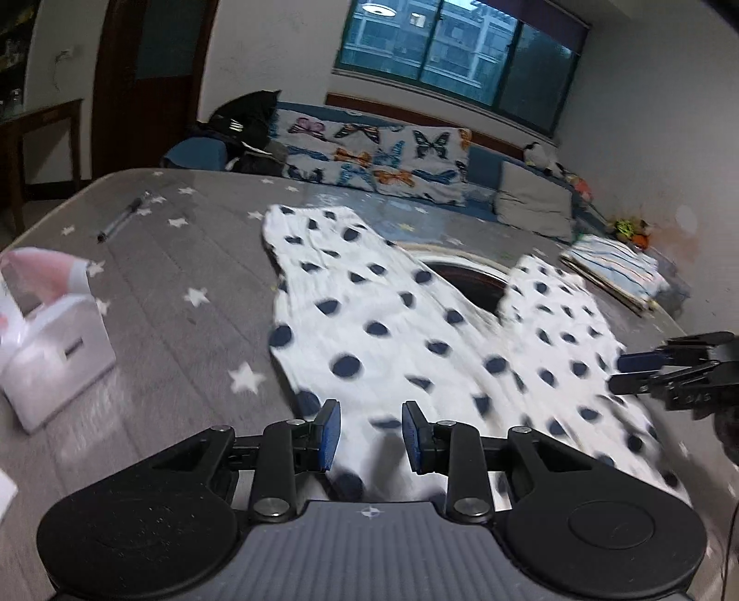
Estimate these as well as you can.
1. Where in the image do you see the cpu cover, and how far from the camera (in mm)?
Not visible.
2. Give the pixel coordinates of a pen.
column 123, row 219
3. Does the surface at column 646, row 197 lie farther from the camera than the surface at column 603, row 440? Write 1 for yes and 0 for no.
1
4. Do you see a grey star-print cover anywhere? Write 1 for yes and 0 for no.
1
